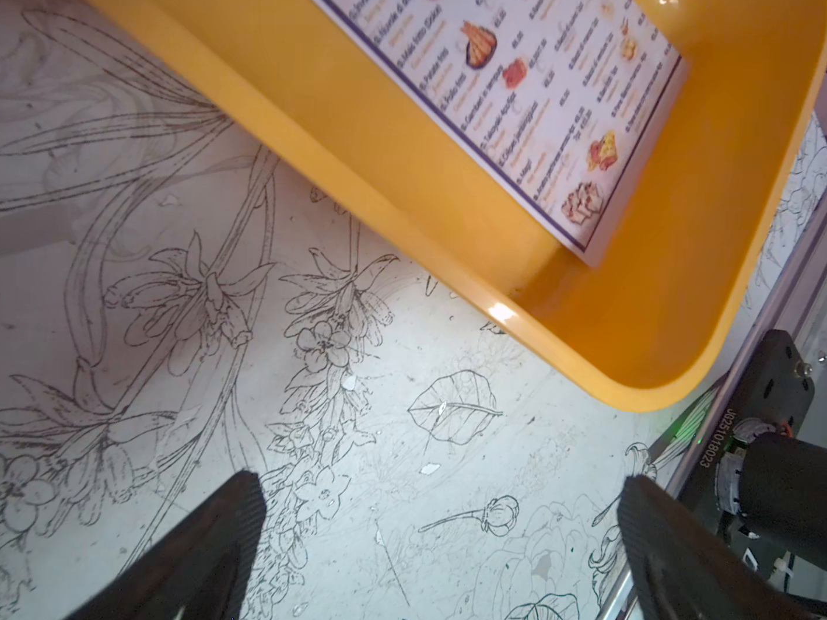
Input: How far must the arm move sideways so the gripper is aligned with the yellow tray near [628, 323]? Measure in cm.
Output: About 8.4 centimetres right, I think.
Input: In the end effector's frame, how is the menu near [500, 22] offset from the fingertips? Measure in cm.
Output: Move 2.7 centimetres right, 10.4 centimetres up and 16.1 centimetres forward.
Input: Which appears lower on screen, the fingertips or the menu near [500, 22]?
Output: In the photo, the fingertips appear lower than the menu near [500, 22].
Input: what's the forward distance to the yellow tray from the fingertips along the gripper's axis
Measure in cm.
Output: That'd be 8.8 centimetres.
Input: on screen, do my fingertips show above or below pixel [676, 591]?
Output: In the picture, the fingertips are above pixel [676, 591].
